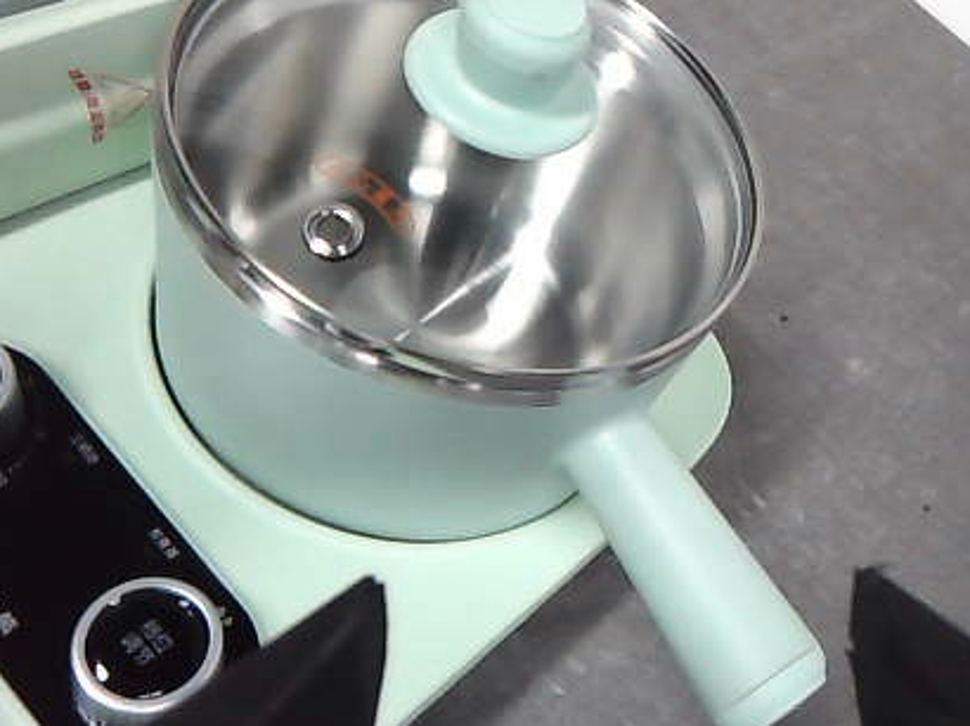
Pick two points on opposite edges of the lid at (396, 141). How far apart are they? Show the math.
Real span ~ 15.4 cm
Edge pixels: (162, 87), (757, 226)
Span in pixels = sqrt((757 - 162)**2 + (226 - 87)**2) = 611 px
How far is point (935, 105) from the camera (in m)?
0.632
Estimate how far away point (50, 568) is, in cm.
26.8
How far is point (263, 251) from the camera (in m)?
0.290
